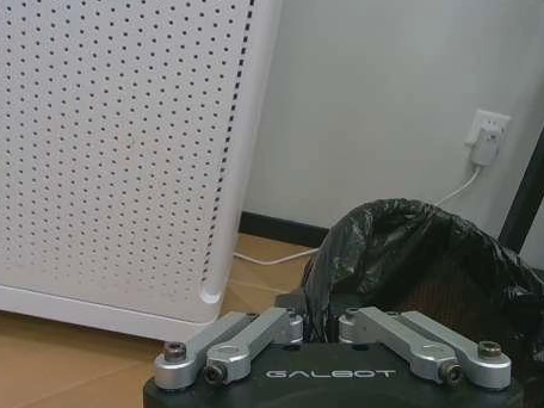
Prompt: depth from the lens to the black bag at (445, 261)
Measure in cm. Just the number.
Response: 30.1

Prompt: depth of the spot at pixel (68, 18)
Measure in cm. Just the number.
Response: 54.4

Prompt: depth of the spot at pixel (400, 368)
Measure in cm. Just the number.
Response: 16.4

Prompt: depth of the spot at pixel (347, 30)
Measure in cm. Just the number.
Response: 101.3

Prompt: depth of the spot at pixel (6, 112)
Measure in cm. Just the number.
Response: 59.0

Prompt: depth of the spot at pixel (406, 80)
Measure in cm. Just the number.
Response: 104.3

